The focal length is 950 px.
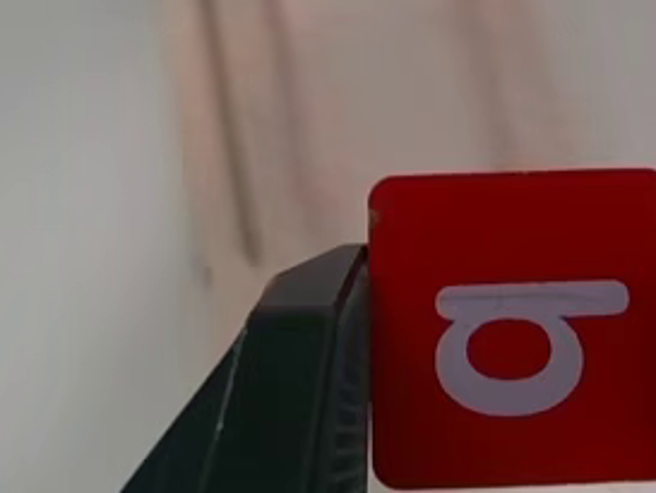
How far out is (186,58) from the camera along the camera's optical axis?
0.541 feet

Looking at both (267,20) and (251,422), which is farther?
(267,20)

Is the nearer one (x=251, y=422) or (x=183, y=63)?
(x=251, y=422)

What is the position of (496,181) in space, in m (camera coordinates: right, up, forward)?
(0.017, 0.007, 0.096)

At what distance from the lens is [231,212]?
0.517ft

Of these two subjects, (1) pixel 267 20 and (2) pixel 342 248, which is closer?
(2) pixel 342 248

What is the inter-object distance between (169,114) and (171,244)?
0.88 inches

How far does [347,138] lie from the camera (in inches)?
6.19

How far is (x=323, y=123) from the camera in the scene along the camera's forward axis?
159 millimetres

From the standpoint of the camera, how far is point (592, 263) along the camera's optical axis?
9.4 centimetres

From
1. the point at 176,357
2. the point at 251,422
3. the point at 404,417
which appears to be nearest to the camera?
the point at 251,422

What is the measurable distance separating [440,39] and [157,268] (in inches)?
2.35

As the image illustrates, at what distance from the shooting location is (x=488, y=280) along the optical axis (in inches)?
3.76

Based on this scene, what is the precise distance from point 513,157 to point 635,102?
0.023m

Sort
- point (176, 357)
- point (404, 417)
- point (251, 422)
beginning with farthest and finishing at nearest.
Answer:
point (176, 357) > point (404, 417) > point (251, 422)

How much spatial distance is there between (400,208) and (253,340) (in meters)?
0.026

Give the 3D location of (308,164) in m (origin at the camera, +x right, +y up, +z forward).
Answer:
(-0.003, 0.013, 0.157)

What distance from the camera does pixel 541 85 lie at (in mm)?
154

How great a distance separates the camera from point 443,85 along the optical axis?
15.7 cm

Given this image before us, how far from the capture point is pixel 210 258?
0.514 feet

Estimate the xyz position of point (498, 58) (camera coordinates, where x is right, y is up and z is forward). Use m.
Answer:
(0.029, 0.032, 0.156)

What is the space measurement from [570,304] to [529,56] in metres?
0.072
